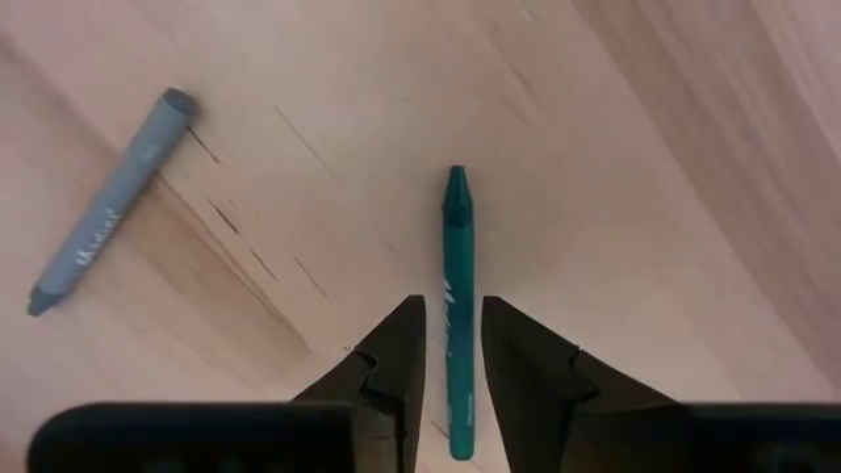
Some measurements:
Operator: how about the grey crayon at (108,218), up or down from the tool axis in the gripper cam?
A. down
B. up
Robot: B
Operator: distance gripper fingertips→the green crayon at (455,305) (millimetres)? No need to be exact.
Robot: 5 mm
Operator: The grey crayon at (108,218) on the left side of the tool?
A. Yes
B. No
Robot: A
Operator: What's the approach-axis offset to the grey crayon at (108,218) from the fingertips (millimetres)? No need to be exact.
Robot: 17 mm
